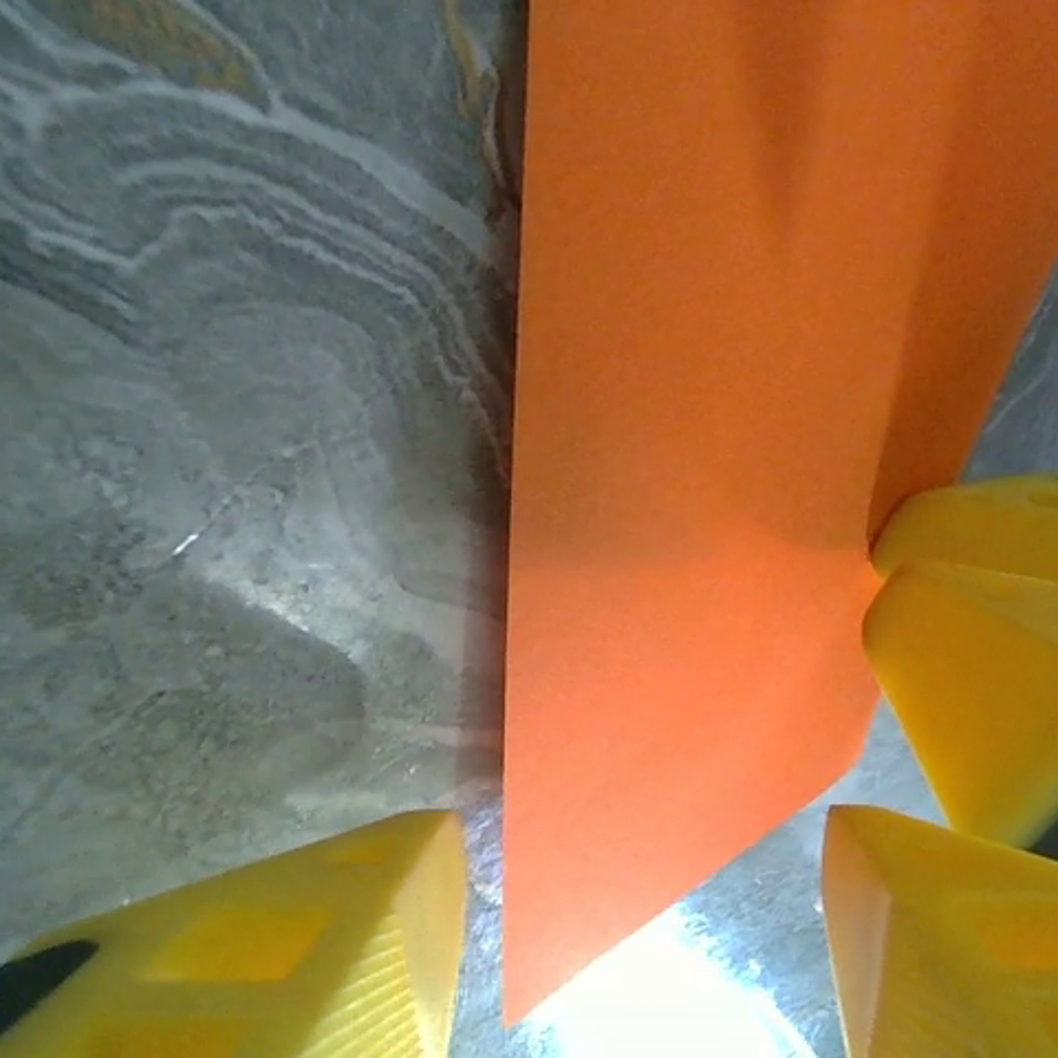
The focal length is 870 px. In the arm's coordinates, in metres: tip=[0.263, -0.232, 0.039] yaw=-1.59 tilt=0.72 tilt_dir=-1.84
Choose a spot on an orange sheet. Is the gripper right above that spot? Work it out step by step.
Orange sheet: at (801, 208)
Where the gripper would land: (509, 721)
Error right in the picture ≈ 0.043 m
Error up in the picture ≈ 0.055 m
Picture right, in the arm's axes = (cos(yaw), sin(yaw)) = (cos(-1.59), sin(-1.59)) = (-0.019, -1.000)
Picture up, in the arm's axes = (-sin(yaw), cos(yaw)) = (1.000, -0.019)
Move = error right × picture right + error up × picture up = 0.043 × (-0.019, -1.000) + 0.055 × (1.000, -0.019) = (0.054, -0.044) m
Target = tip + move = (0.263, -0.232) + (0.054, -0.044) = (0.317, -0.276) m
Length of the move = √(0.054² + (-0.044)²) = 0.070 m
Lined up (within 0.02 m)? 0.070 ≥ 0.02, so no
